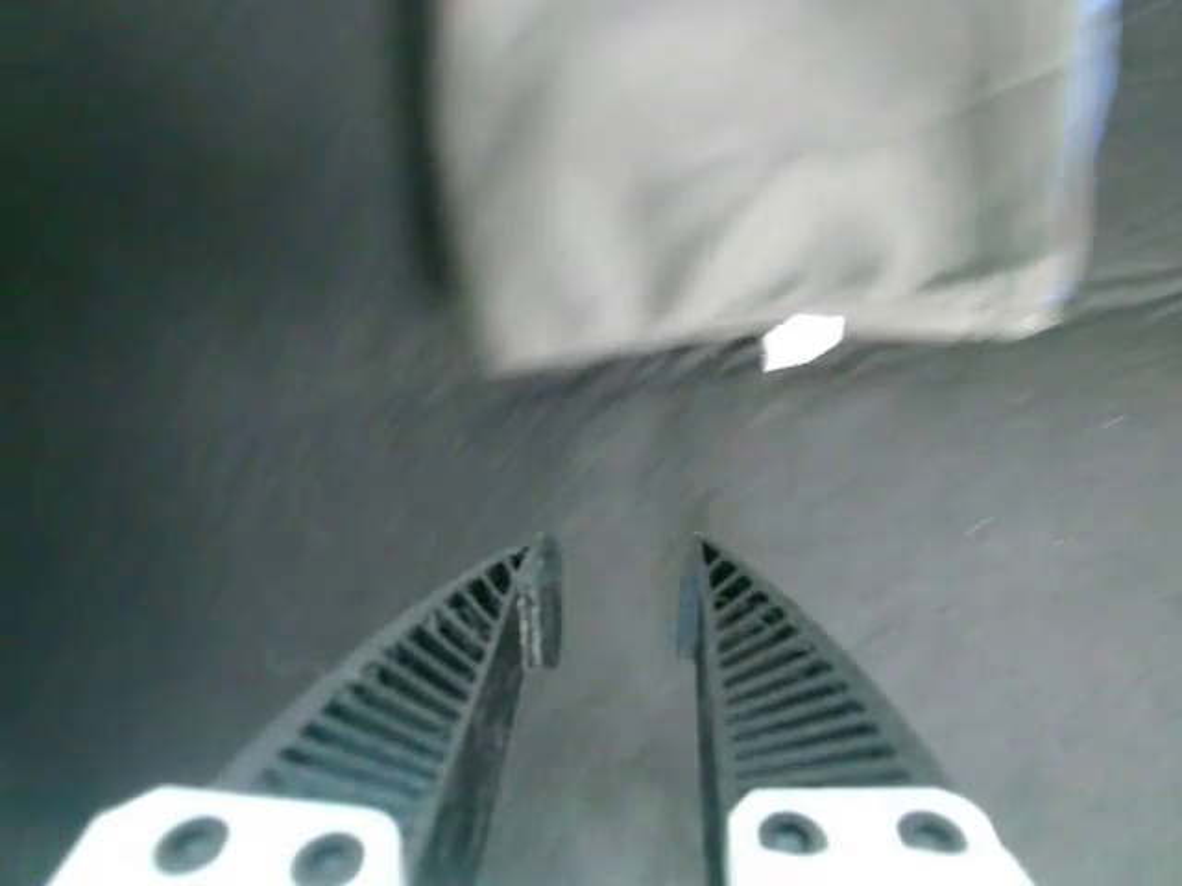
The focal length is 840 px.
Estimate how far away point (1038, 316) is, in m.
0.24
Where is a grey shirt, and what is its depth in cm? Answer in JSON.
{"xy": [759, 167], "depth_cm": 23.4}
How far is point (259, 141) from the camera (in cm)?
26.0
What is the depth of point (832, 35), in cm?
23.3
